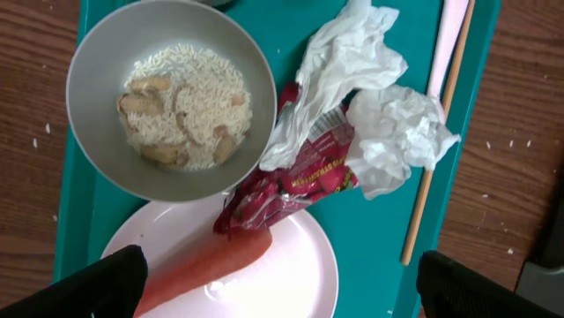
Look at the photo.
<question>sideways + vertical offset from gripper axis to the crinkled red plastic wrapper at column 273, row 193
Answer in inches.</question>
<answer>To center the crinkled red plastic wrapper at column 273, row 193 on the tool axis, the gripper moves 0.2 inches to the left and 1.1 inches down.</answer>
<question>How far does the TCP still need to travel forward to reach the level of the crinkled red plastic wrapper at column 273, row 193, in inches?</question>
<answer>The crinkled red plastic wrapper at column 273, row 193 is 3.3 inches ahead.</answer>
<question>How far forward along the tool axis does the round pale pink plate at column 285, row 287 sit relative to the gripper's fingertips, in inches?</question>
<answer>Estimated 4.0 inches.</answer>
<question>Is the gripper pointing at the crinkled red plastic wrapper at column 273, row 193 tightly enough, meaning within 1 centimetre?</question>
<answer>nope</answer>
